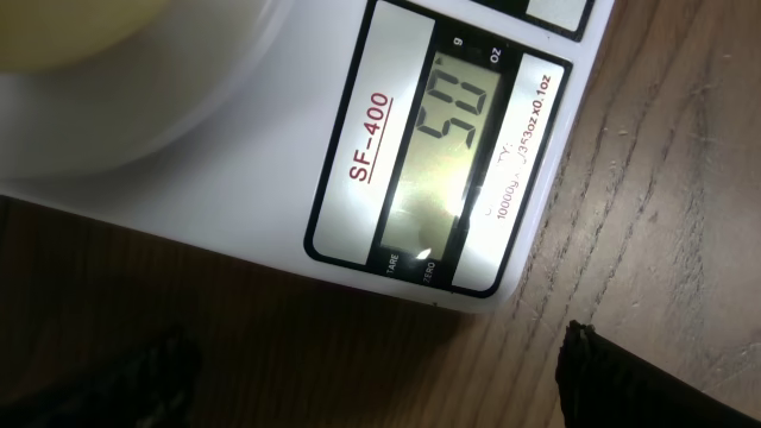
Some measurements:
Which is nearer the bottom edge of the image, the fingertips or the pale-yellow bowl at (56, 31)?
the fingertips
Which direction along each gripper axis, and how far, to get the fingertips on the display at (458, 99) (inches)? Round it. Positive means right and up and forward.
+1, +2, +1
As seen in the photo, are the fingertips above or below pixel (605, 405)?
above
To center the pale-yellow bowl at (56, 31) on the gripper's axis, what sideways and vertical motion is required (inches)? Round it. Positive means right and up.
-2, +3
